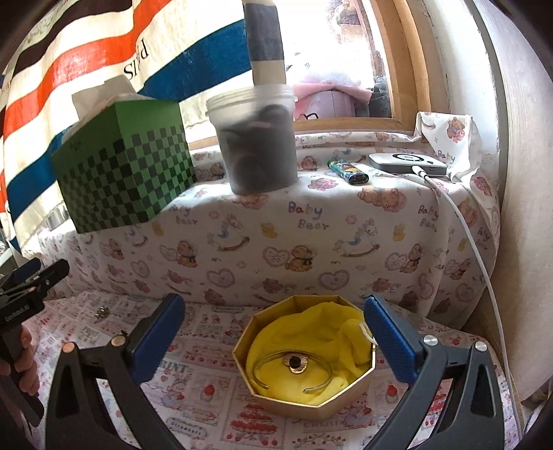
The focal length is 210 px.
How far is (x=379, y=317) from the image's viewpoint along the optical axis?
0.086 m

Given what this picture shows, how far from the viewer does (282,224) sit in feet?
0.645

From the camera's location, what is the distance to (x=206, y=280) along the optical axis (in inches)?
9.78

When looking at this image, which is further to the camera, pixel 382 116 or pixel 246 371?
pixel 382 116

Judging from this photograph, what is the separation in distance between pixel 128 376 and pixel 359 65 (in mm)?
463

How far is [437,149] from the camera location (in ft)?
0.687

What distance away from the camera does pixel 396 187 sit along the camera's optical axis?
17.1cm

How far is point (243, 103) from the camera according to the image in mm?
160

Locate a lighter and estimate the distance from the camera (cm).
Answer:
[347,171], 20.0 cm

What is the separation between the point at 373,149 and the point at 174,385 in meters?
0.374

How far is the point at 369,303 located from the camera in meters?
0.099

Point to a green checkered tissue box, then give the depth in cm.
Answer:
(124, 166), 16.1 cm

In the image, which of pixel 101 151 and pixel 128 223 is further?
pixel 128 223

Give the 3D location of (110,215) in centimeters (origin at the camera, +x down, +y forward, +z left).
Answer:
(-2.1, 19.2, 19.2)

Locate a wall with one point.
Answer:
[525,208]

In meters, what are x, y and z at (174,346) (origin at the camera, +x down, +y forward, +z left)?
(0.136, 0.209, 0.122)

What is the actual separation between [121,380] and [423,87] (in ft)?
1.371

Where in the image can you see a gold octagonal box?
(311, 389)

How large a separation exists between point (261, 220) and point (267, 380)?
0.143 m

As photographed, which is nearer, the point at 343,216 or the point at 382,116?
the point at 343,216

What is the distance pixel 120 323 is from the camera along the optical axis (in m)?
0.235

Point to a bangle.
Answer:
(294,362)

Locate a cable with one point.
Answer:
[459,214]
